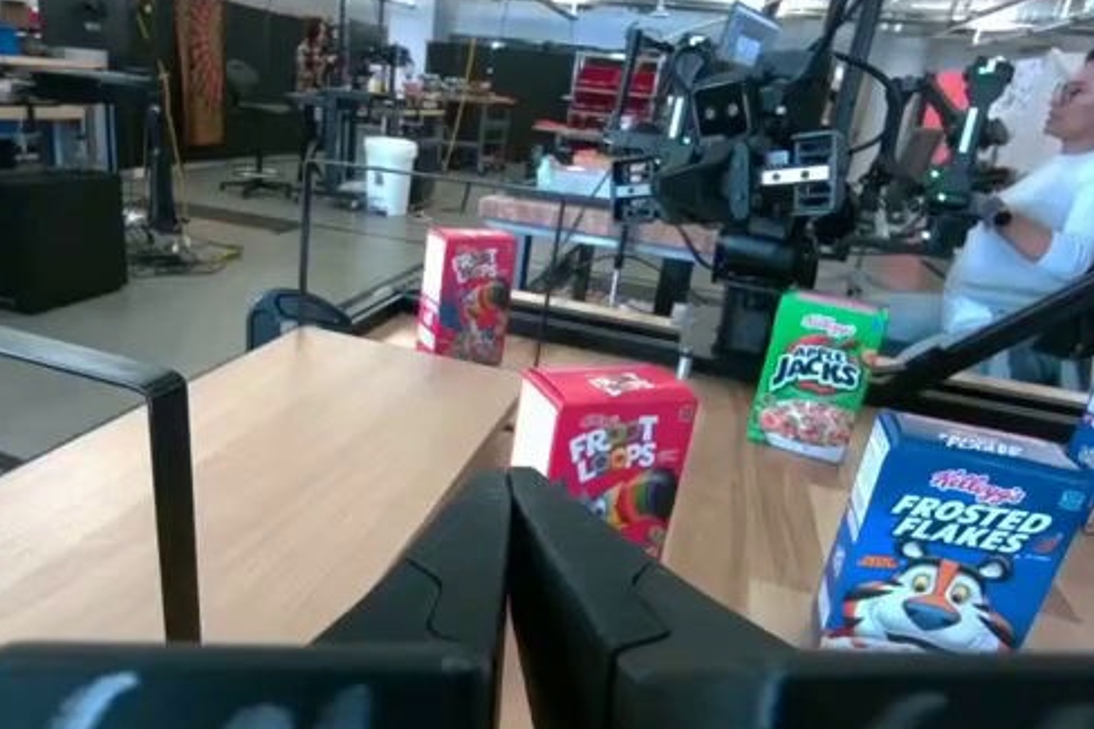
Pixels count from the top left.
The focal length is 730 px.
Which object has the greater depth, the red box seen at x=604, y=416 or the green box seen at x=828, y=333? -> the green box
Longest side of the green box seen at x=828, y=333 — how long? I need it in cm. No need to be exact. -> 13 cm
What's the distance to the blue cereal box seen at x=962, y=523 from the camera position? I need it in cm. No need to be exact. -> 30 cm
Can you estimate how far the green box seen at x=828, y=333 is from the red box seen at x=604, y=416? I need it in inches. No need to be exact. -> 12 in
